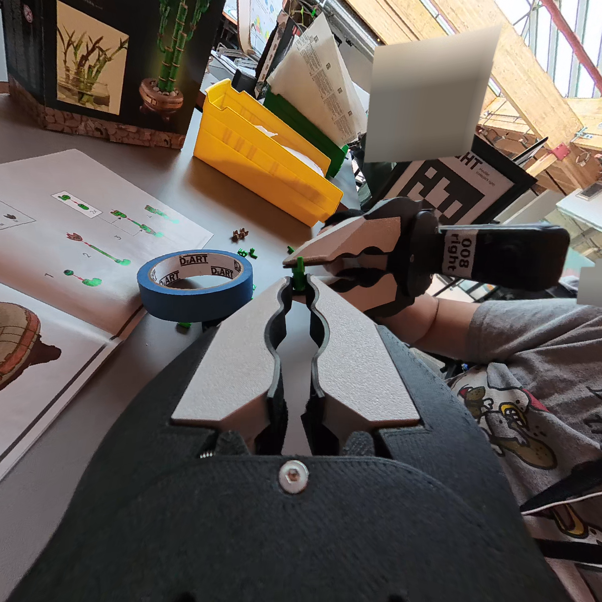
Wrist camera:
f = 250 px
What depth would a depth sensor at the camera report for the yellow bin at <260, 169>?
46.6 centimetres

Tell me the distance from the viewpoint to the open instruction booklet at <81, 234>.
23.1 centimetres

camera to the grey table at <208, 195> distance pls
40.3 centimetres

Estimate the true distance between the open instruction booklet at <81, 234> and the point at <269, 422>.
26.3 centimetres

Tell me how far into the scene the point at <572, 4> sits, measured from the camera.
418.0 centimetres

